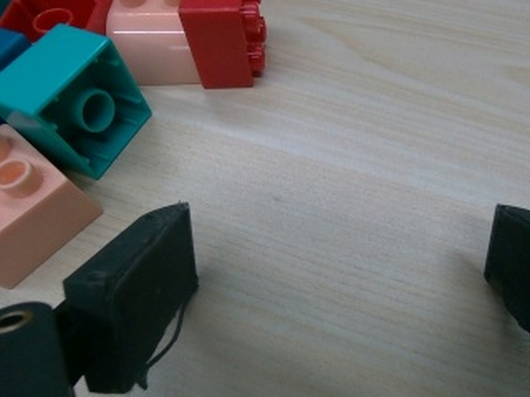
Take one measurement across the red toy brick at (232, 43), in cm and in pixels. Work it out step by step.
True size ≈ 2.6 cm
Edge pixels: (189, 43), (264, 43)
Size in the image = 264 − 189 = 75 px
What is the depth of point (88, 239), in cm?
10.8
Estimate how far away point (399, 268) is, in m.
0.103
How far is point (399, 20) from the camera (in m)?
0.157
